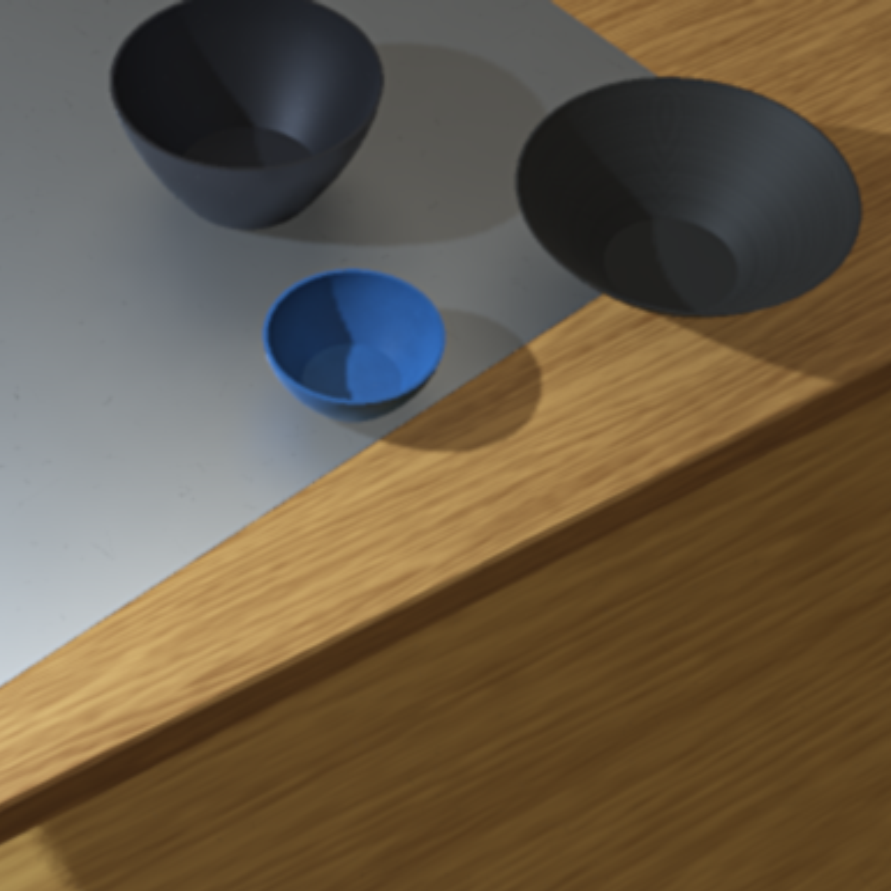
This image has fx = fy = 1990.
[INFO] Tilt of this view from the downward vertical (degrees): 40°
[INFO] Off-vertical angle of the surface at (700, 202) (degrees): 46°
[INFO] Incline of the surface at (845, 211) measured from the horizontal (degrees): 50°
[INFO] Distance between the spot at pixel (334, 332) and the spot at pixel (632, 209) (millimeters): 170 millimeters
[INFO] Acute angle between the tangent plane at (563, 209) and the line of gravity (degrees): 44°
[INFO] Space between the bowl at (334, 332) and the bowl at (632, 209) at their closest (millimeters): 55 millimeters
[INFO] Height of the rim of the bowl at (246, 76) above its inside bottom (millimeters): 63 millimeters
